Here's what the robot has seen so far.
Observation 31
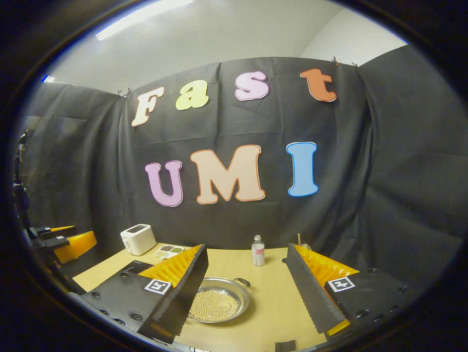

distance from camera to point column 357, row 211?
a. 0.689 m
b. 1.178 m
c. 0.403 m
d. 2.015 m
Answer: a
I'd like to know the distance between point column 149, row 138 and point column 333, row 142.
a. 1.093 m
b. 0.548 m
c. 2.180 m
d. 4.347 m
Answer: a
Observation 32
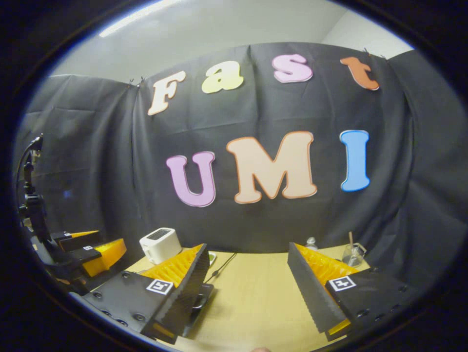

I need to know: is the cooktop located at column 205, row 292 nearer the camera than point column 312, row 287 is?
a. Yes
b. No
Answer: b
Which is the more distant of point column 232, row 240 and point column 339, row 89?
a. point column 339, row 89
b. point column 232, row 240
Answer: b
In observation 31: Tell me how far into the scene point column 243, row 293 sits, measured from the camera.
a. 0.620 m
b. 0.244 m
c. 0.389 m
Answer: c
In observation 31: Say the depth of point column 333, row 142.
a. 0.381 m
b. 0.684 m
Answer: b
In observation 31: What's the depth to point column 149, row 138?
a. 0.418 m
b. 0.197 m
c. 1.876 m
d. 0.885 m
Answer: d
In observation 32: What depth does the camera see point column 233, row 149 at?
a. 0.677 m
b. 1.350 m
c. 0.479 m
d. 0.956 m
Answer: a
